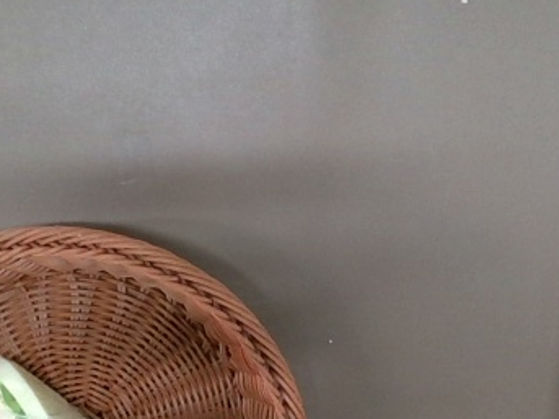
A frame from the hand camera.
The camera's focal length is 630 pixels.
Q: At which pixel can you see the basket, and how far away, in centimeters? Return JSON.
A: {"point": [207, 366], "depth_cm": 41}
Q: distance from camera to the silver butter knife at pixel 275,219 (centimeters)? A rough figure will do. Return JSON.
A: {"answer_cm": null}
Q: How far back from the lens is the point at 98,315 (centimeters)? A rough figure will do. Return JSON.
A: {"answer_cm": 39}
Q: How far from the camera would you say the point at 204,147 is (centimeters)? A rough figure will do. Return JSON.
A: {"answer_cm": 40}
